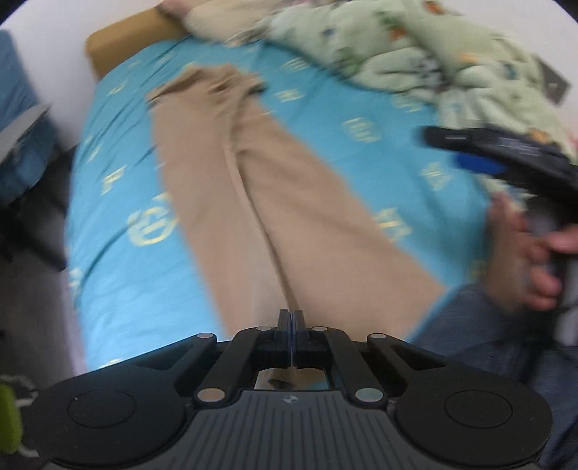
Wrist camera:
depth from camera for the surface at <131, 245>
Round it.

Its depth is about 34 centimeters.

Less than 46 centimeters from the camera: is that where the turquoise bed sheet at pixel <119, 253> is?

yes

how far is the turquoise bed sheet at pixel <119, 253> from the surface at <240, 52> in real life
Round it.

Roughly 71 centimeters.

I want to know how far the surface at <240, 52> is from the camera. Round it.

Roughly 66 centimeters.

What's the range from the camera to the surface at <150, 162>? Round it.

Estimated at 41 centimeters.

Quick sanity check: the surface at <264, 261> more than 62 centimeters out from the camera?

no

